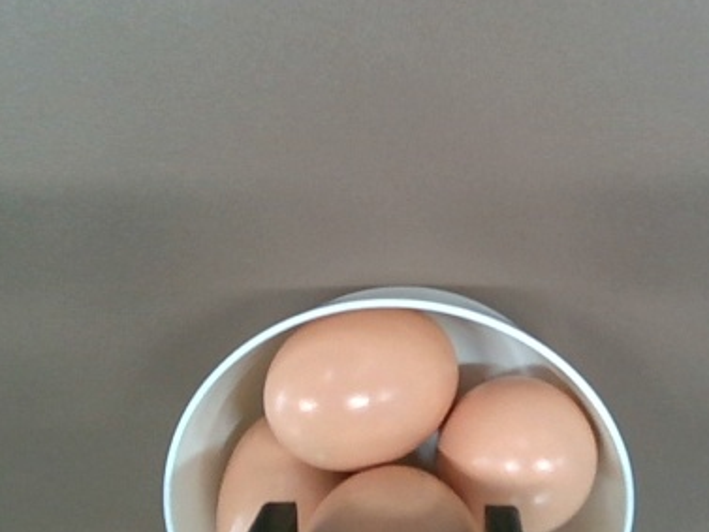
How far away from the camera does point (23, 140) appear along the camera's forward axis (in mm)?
214

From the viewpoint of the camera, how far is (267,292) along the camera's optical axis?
218mm

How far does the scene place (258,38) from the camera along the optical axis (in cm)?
19.8

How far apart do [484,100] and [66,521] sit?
192 millimetres

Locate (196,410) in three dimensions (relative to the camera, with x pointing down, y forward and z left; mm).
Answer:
(37, 193, 40)

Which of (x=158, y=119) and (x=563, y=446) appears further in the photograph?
(x=158, y=119)

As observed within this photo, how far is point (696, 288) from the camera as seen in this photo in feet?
0.659

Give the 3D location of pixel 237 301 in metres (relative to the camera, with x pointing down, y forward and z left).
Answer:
(0.011, 0.220, 0.034)

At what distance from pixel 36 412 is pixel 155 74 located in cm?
11.4

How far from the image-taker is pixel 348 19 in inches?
7.61

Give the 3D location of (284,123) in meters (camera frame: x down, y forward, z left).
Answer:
(-0.039, 0.203, 0.018)

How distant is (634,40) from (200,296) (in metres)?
0.141

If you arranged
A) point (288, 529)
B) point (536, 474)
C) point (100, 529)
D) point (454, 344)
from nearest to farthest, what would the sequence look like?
point (288, 529), point (536, 474), point (454, 344), point (100, 529)

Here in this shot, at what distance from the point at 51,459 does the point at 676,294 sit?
202 millimetres

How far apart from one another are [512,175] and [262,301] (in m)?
0.082

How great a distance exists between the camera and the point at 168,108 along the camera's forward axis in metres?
0.206

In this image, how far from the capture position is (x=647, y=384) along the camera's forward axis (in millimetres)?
211

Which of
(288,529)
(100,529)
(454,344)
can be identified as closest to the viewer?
(288,529)

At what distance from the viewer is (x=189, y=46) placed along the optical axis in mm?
201

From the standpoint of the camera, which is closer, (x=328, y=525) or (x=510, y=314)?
(x=328, y=525)

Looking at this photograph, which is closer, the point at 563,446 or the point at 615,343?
the point at 563,446

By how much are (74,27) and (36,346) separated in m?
0.096

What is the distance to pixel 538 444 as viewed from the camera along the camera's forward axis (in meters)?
0.181
